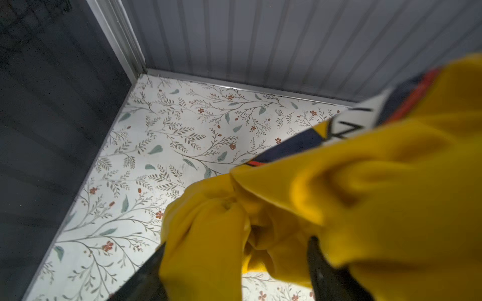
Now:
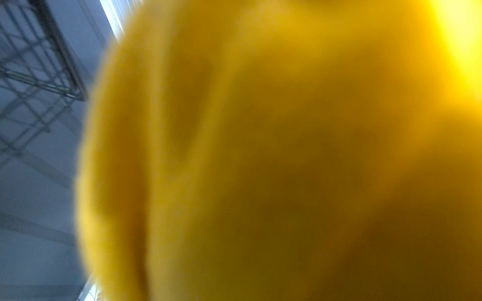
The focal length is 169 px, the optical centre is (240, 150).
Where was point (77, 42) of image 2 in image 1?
out of view
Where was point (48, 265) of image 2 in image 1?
[47, 166]
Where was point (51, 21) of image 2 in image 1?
out of view
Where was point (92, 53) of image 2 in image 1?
out of view
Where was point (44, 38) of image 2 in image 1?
out of view
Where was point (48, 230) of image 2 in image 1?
[42, 139]
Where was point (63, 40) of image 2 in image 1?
out of view
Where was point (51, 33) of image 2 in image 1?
out of view
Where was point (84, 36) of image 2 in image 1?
out of view
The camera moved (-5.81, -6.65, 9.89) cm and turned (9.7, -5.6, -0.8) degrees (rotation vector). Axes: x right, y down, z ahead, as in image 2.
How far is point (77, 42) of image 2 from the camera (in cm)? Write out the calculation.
Match in image 1: out of view, so can't triangulate
Depth by eye ≈ 22.4 cm
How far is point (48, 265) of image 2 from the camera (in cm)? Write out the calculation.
Match in image 1: (47, 166)
Lens distortion: small, but non-square pixels can throw off triangulation
Depth by eye ≈ 22.1 cm
